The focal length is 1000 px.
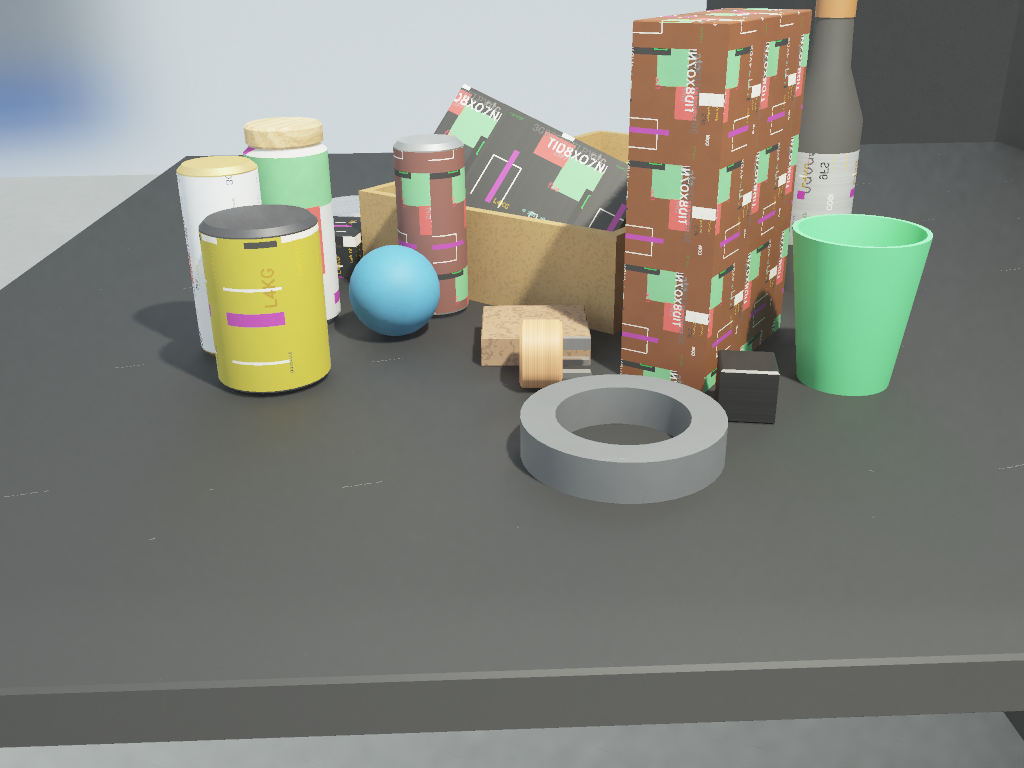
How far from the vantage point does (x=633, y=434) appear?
589mm

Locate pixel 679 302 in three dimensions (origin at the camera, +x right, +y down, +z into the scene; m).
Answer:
(0.105, -0.051, 0.627)

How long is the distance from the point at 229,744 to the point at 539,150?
1.045 meters

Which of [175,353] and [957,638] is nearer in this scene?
[957,638]

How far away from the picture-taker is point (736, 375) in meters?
0.590

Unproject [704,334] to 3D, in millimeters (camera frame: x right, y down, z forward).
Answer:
(121, -31, 625)

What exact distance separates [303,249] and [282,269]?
19 mm

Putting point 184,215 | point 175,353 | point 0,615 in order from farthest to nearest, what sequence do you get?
point 175,353 > point 184,215 > point 0,615

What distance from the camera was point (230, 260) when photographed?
1.990 feet

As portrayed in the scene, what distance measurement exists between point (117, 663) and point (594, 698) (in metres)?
0.193

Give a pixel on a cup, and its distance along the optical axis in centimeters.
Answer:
(853, 298), 60.4 centimeters

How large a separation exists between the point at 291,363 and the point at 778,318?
0.357 m

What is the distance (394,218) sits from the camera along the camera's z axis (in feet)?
2.767

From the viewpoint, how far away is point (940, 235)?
0.989 meters

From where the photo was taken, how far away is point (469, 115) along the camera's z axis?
2.692ft

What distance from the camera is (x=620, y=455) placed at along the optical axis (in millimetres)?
513

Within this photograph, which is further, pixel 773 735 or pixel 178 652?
pixel 773 735

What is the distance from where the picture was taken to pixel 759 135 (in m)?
0.628
